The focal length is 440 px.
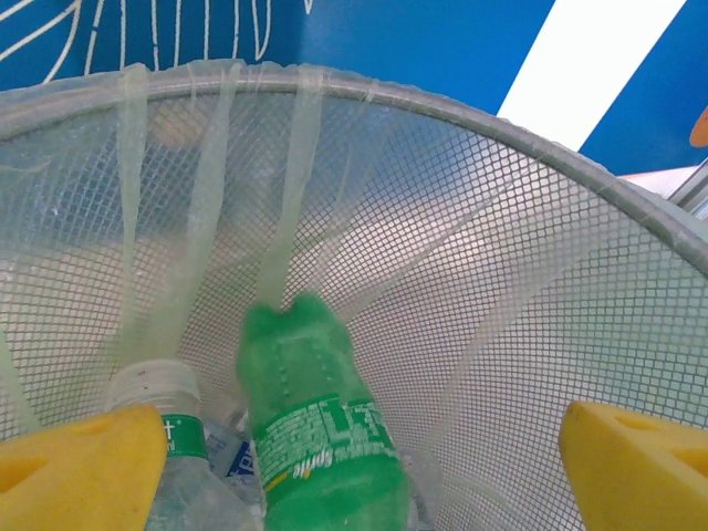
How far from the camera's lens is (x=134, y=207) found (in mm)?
148

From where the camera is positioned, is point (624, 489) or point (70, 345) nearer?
point (624, 489)

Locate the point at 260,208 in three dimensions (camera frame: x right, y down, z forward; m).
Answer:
(-0.039, -0.024, 0.181)

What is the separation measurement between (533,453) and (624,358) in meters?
0.07

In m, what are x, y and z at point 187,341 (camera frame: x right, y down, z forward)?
(-0.085, 0.039, 0.220)

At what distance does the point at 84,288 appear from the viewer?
0.498 ft

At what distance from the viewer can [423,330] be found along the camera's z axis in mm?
227

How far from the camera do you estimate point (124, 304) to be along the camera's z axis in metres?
0.17

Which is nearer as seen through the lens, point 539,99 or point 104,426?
point 104,426

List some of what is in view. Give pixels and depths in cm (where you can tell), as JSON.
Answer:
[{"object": "green bottle", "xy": [315, 431], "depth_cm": 17.2}, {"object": "clear bottle", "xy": [166, 443]}]

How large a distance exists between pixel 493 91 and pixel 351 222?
178mm

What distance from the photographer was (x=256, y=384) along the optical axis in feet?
0.65

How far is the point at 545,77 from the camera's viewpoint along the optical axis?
0.32 m

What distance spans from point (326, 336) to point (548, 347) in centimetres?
10.1

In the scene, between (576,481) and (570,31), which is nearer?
(576,481)

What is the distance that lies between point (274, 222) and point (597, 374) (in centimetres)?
14.6

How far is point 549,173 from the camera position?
162 millimetres

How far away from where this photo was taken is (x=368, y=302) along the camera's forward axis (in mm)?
233
